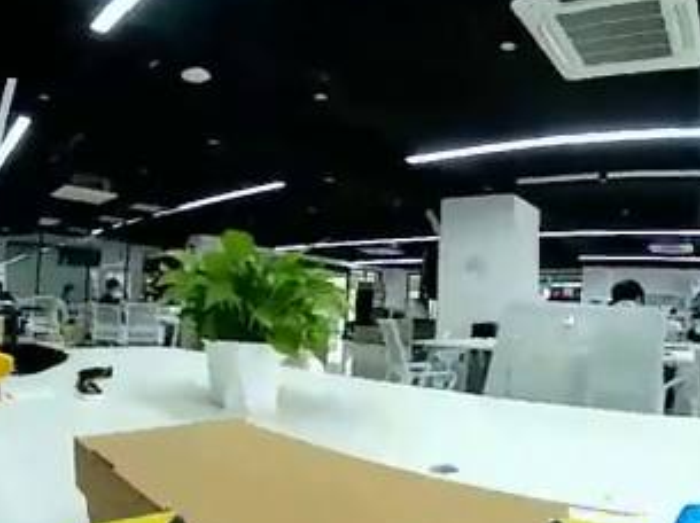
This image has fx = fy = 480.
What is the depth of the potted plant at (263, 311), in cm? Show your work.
True size: about 26.1 cm
Edge pixels: (203, 338), (331, 282)
Size in the image = sqrt((331 - 203)^2 + (338 - 282)^2) = 140 px
Distance = focal length * true size / size in the image = 480 * 26.1 / 140 = 89.5 cm
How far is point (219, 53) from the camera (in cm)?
293.3
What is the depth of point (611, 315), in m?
1.081
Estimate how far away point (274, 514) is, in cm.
21.9
